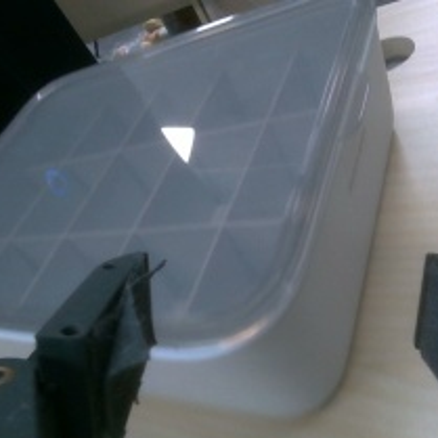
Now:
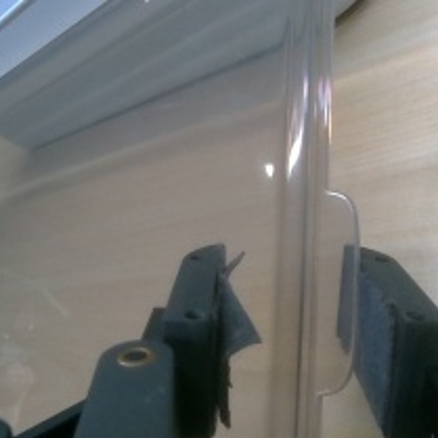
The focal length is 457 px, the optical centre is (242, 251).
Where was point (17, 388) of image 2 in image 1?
out of view
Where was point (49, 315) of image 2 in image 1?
out of view
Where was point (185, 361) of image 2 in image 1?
on the gripper
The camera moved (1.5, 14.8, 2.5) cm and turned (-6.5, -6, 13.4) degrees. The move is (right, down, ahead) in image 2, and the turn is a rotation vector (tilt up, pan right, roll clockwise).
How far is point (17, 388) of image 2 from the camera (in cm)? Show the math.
Match in image 1: out of view, so can't triangulate
Depth: about 23.3 cm
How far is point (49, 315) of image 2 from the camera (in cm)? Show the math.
Match in image 1: out of view, so can't triangulate
Depth: about 24.2 cm
